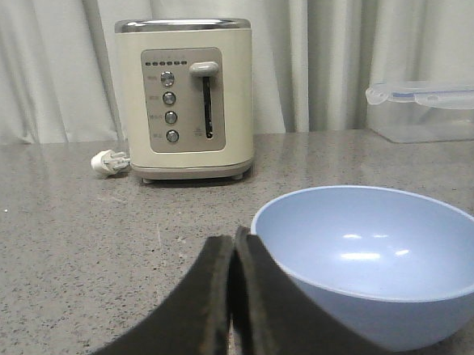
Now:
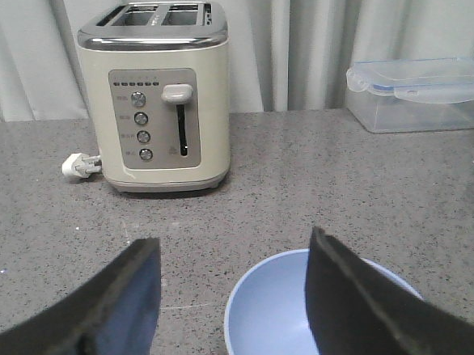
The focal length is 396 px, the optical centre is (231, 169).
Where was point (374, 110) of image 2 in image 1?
[397, 118]
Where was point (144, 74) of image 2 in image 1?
[173, 54]
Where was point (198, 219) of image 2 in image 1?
[222, 200]
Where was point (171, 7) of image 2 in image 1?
hidden
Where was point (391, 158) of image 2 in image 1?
[418, 158]
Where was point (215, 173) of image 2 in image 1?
[240, 159]
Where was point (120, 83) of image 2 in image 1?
[151, 63]
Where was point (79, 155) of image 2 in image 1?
[108, 152]
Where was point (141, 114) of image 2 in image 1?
[169, 94]
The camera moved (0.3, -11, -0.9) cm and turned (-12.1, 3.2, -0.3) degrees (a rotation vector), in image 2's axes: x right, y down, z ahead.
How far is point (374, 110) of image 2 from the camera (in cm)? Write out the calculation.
In image 1: (397, 118)
Lens distortion: small
Without the rotation = (397, 118) rotated by (12.1, -3.2, 0.3) degrees = (380, 32)
Parallax in y = 32 - 110 = -78 px
Pixels from centre = 32 - 169 = -137 px
Depth = (focal length * move down - pixels from centre * move ahead) / parallax = (396 * (-11) - (-137) * (-0.9)) / (-78) = (-4356 - 123.3) / (-78) = -4479.3 / (-78) = 57.4 cm
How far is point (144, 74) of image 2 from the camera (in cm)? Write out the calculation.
In image 1: (173, 54)
Lens distortion: small
Without the rotation = (173, 54) rotated by (12.1, -3.2, 0.3) degrees = (145, -46)
Parallax in y = -46 - 74 = -120 px
Pixels from centre = -46 - 169 = -215 px
Depth = (focal length * move down - pixels from centre * move ahead) / parallax = (396 * (-11) - (-215) * (-0.9)) / (-120) = (-4356 - 193.5) / (-120) = -4549.5 / (-120) = 37.9 cm
